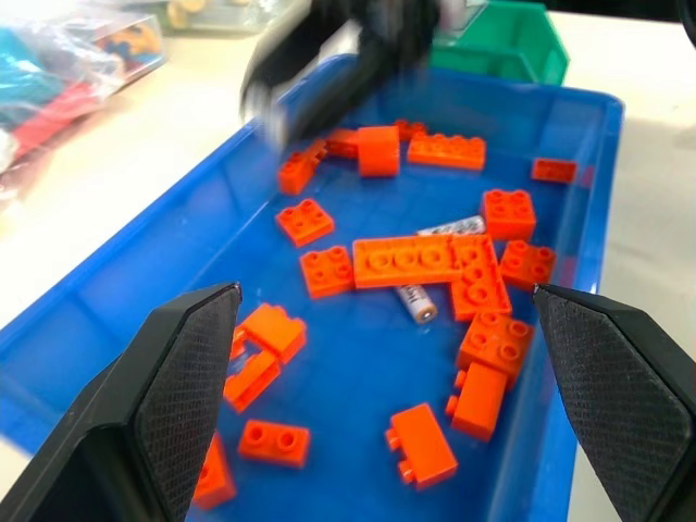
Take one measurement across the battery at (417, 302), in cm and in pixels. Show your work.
Physical size ≈ 2.3 cm
Edges: (406, 285), (429, 319)
Apparent size = sqrt((429 - 406)^2 + (319 - 285)^2) = 41 px
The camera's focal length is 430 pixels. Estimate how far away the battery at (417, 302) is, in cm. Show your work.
Distance from the camera = focal length * physical size / apparent size = 430 * 2.3 / 41 = 24.1 cm
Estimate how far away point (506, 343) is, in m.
0.21
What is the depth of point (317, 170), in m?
0.34
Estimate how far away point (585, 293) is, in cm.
9.1
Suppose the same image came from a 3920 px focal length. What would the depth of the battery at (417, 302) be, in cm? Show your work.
Distance from the camera = focal length * physical size / apparent size = 3920 * 2.3 / 41 = 219.9 cm
